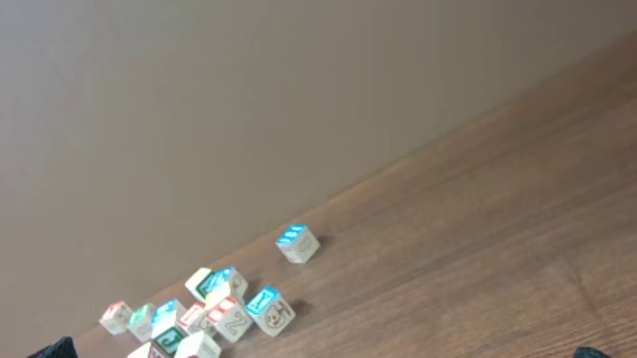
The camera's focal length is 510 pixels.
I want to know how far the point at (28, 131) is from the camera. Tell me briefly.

Around 24.7in.

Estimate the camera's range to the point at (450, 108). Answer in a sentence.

That's 23.6in.

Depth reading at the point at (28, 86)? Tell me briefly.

Around 23.7in.

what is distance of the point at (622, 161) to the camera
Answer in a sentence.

The depth is 15.3in.

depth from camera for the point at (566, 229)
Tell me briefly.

Estimated at 14.3in.

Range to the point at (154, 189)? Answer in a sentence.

The camera is 25.9in from the point at (154, 189).

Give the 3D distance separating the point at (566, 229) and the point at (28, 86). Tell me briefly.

~23.5in

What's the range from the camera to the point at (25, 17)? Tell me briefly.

Estimated at 22.4in.

